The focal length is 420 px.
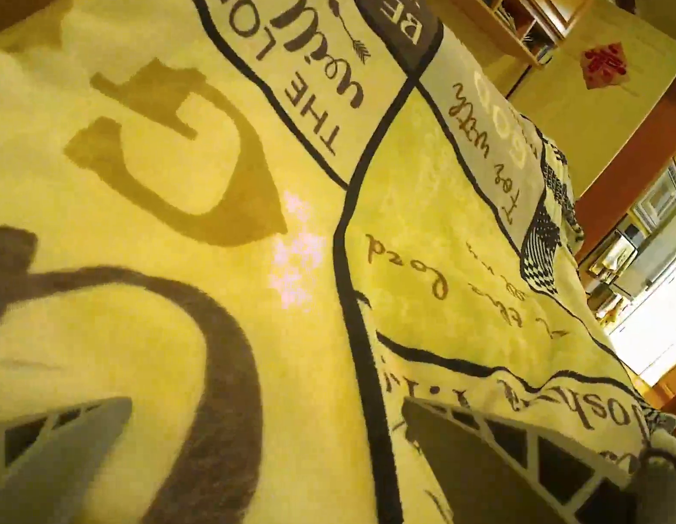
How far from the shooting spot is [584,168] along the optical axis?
8.280ft

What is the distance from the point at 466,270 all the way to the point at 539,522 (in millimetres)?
349

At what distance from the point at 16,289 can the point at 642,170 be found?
386.1cm

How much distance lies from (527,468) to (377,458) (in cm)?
9.8

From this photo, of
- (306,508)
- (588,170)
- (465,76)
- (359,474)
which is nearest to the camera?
(306,508)

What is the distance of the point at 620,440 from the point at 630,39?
9.793 feet

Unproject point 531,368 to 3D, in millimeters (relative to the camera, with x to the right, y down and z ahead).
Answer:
(144, 77, 314)

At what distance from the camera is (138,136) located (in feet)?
0.649

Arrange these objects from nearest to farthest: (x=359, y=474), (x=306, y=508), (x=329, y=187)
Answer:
(x=306, y=508), (x=359, y=474), (x=329, y=187)

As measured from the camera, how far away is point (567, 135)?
2572 millimetres

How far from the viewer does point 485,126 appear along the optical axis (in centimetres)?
52.4

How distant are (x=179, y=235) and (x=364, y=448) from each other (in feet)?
0.389

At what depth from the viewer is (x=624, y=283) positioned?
4171 millimetres

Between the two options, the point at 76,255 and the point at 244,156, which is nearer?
the point at 76,255

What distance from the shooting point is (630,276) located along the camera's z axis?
162.26 inches

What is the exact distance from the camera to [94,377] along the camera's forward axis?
101 millimetres

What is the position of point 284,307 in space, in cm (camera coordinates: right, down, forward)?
(-2.3, 2.1, 19.5)

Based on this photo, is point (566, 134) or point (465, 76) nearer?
point (465, 76)

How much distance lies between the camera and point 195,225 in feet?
0.626

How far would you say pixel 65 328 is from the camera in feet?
0.341

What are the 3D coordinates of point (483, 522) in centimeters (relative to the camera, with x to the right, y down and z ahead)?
(3.0, 5.0, 7.8)

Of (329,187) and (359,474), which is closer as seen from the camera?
(359,474)

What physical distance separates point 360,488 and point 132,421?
0.284ft
